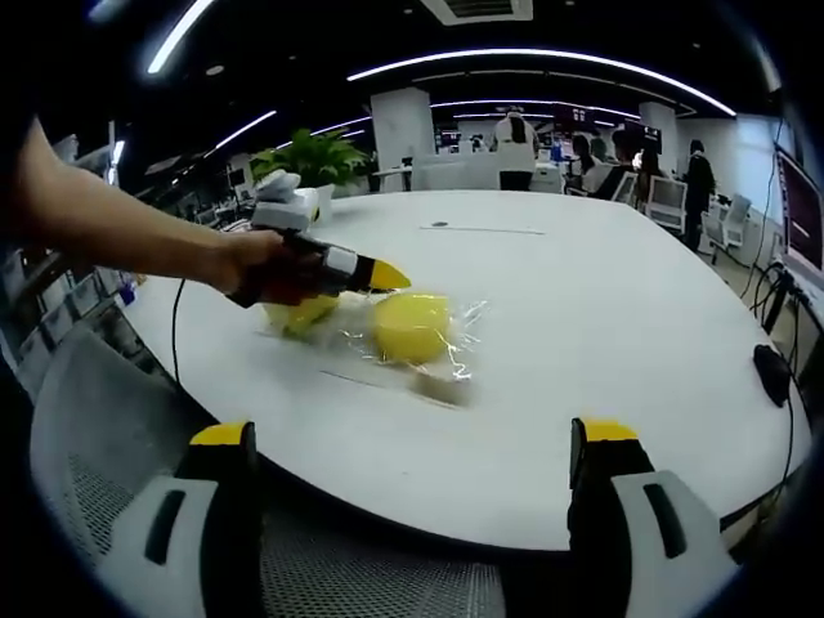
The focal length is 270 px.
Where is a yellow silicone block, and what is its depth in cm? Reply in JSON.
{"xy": [410, 321], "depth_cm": 24.7}
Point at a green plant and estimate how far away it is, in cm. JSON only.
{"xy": [325, 160], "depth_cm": 71.4}
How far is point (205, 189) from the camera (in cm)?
433.7
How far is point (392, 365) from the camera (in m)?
0.255
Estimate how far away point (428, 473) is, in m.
0.159
